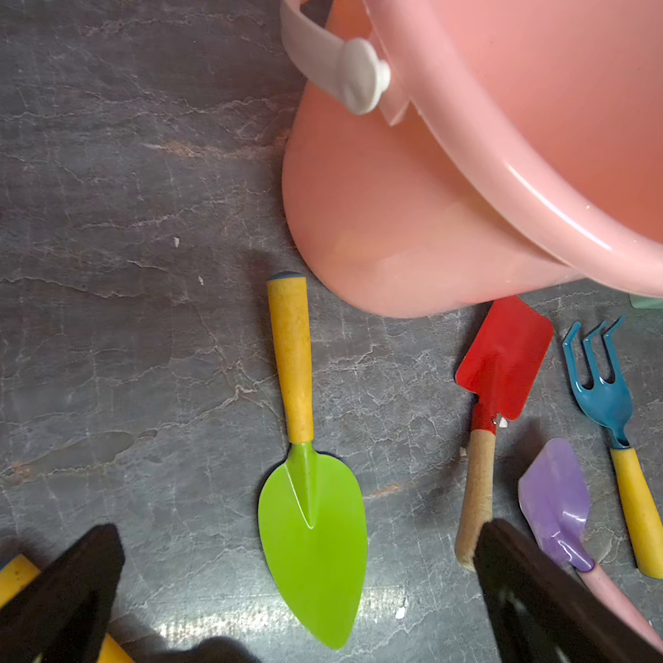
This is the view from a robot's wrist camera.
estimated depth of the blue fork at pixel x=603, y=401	35 centimeters
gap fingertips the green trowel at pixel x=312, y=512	16 centimeters
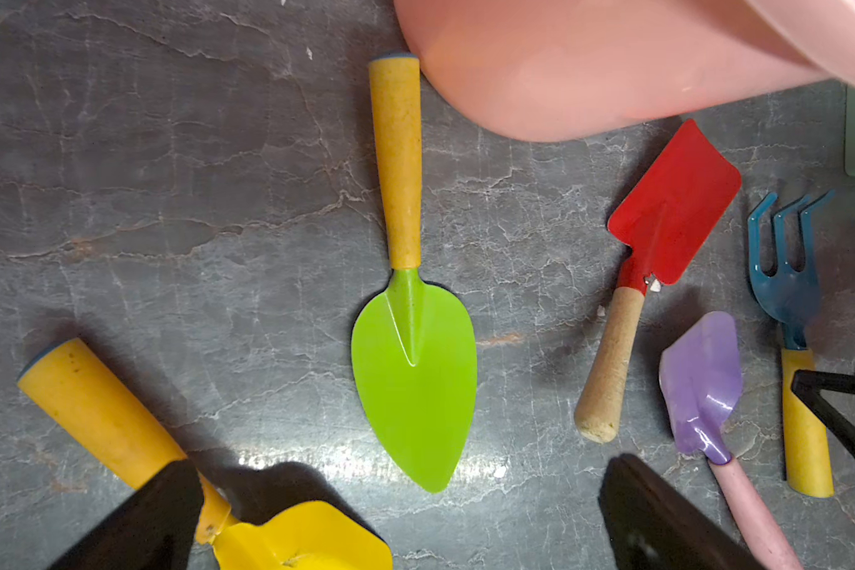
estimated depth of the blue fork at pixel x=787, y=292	32 centimeters
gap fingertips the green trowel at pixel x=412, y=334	14 centimeters
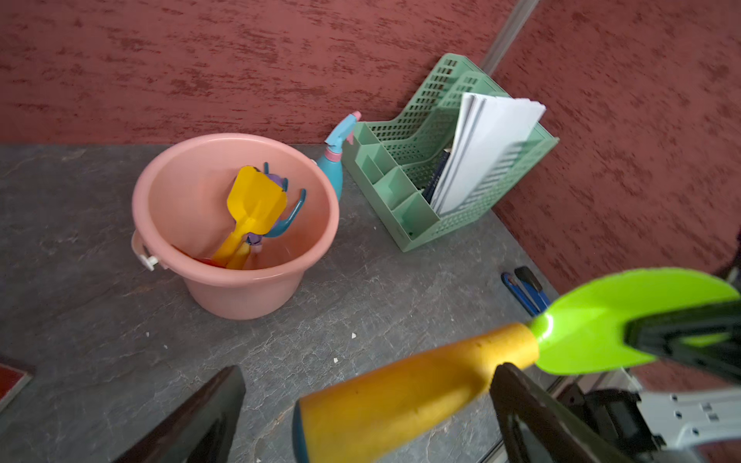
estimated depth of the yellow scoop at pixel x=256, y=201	36 centimeters
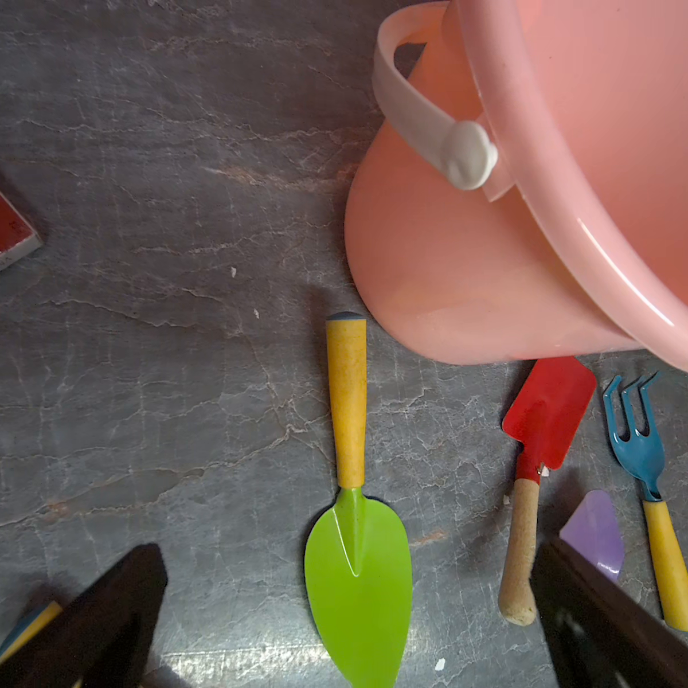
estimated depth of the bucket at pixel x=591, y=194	11 centimeters
